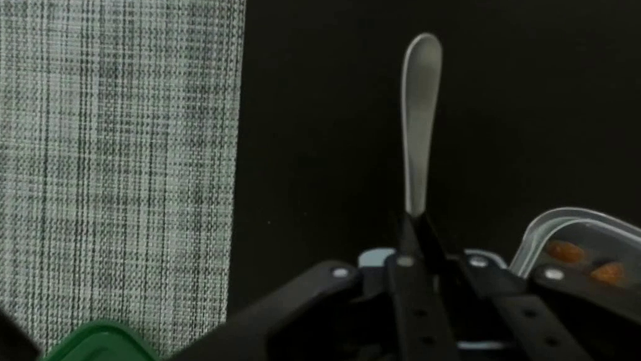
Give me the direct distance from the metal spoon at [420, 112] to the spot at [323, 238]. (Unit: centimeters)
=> Somewhere around 9.4 centimeters.
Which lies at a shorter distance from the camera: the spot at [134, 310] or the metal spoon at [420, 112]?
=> Should be the metal spoon at [420, 112].
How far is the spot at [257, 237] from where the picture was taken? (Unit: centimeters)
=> It's about 24.6 centimeters away.
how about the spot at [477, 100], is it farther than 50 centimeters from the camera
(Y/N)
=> N
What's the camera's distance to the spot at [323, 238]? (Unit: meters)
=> The depth is 0.243 meters.
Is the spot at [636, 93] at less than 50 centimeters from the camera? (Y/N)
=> Y
